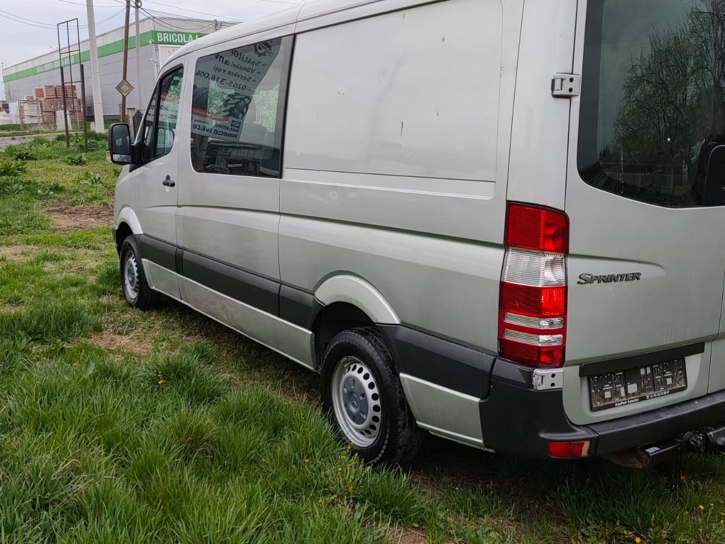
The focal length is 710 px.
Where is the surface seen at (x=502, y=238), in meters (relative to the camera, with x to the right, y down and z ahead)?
(0.52, -0.13, 2.66)

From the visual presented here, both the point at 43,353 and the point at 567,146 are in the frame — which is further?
the point at 43,353

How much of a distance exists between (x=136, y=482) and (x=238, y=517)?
535 mm

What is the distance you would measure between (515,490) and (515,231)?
4.70ft

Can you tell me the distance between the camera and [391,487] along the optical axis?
3.03 meters

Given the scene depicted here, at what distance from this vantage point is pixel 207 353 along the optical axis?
5.02m

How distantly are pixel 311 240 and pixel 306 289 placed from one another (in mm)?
281

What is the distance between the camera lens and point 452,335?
2915 mm

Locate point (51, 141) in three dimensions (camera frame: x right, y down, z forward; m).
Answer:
(-15.10, -6.36, 34.12)

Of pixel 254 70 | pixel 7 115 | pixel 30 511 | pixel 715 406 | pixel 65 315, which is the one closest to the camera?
pixel 30 511

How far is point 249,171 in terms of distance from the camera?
4286 mm

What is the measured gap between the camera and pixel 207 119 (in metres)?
4.80

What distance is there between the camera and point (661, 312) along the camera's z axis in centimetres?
281

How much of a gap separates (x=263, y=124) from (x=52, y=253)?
216 inches

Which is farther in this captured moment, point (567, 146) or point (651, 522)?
point (651, 522)

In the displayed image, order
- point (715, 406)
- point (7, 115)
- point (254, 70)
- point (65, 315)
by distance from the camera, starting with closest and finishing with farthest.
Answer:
point (715, 406) → point (254, 70) → point (65, 315) → point (7, 115)

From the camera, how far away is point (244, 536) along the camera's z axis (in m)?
2.48

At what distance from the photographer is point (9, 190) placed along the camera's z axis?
1379cm

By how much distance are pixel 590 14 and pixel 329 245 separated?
1.64m

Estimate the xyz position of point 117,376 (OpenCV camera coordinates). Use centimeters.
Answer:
(-142, 60, 410)

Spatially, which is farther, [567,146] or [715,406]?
[715,406]

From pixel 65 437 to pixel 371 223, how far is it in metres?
1.64

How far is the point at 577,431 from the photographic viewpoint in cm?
267
